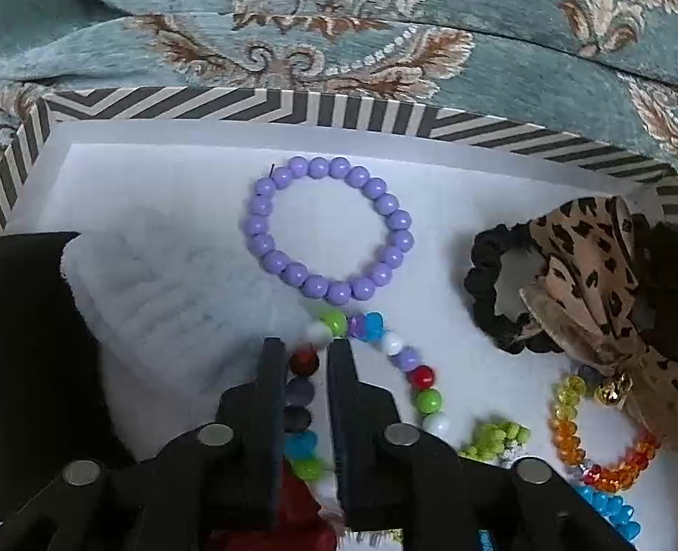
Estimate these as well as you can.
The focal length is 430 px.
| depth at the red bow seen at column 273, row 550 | 10.8 centimeters |
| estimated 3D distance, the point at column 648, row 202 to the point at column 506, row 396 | 14.9 centimeters |
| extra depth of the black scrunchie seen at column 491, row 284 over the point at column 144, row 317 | 4.0 centimeters |
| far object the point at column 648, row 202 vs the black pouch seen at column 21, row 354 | The point at column 648, row 202 |
